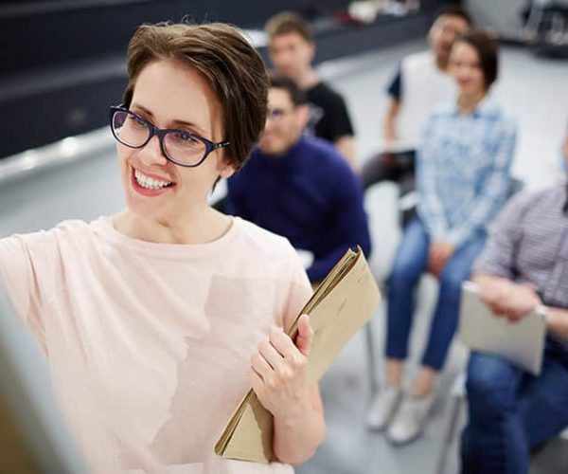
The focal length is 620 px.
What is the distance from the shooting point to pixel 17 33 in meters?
4.67

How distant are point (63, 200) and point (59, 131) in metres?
1.42

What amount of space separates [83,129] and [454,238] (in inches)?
131

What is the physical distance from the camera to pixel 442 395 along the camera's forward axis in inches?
97.1

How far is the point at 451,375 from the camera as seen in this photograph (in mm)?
2582

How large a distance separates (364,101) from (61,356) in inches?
227

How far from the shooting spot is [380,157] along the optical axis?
292 cm

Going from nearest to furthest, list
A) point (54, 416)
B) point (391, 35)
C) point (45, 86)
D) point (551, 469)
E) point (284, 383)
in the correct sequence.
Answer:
point (54, 416) < point (284, 383) < point (551, 469) < point (45, 86) < point (391, 35)

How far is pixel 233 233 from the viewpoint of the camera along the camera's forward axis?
943mm

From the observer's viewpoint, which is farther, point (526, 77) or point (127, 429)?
point (526, 77)

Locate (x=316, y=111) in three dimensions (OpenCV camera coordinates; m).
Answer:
(0.15, -0.58, 2.88)

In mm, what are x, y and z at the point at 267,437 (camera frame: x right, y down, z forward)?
(-24, 288, 891)

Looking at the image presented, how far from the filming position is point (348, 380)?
2.53 meters

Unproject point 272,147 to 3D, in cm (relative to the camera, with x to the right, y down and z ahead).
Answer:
(-4, -29, 200)

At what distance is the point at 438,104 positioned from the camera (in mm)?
2914

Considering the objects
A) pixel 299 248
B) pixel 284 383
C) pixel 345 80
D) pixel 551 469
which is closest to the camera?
pixel 284 383

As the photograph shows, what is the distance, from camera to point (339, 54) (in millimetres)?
7676

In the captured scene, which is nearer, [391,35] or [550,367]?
[550,367]

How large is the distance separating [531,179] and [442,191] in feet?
6.97

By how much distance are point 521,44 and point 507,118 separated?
7431 mm

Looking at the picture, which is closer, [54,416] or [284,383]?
[54,416]

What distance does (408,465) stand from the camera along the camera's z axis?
6.97 feet

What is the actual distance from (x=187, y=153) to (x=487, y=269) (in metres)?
1.33
